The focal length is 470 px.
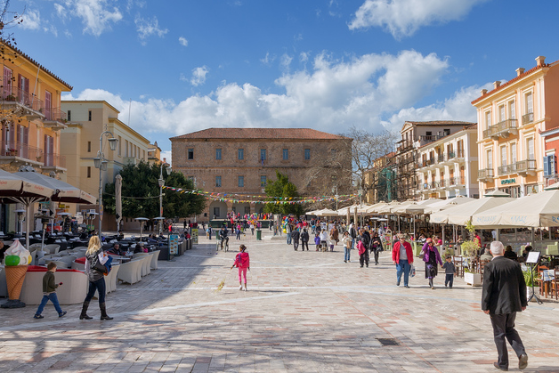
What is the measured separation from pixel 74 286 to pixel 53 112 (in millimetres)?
23131

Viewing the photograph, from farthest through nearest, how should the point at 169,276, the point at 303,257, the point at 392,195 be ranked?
the point at 392,195, the point at 303,257, the point at 169,276

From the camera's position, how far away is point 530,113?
2871 centimetres

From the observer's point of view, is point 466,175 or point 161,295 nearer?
point 161,295

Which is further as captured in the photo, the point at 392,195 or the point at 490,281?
the point at 392,195

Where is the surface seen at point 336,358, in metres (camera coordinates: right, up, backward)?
(0.69, -2.10, -5.73)

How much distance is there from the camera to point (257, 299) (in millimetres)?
10334

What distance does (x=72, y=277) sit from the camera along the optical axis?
9.63 m

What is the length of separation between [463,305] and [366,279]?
15.0 feet

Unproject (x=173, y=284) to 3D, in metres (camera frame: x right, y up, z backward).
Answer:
(-2.85, -2.63, -12.83)

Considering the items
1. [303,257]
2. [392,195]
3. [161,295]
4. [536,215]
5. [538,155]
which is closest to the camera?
[536,215]

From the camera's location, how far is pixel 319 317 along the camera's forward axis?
825cm

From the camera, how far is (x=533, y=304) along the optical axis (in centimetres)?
950

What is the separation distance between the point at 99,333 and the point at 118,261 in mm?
5648

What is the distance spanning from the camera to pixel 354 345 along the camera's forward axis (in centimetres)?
632

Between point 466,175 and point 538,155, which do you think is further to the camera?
point 466,175

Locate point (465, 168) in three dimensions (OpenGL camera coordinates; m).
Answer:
(15.84, 1.52, -39.44)

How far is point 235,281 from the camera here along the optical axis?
43.4ft

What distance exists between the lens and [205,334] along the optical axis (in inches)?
277

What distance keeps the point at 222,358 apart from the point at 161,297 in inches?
207

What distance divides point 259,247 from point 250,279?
13236mm

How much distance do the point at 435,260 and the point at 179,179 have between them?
37.9 meters

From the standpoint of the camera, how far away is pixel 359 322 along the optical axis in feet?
25.6
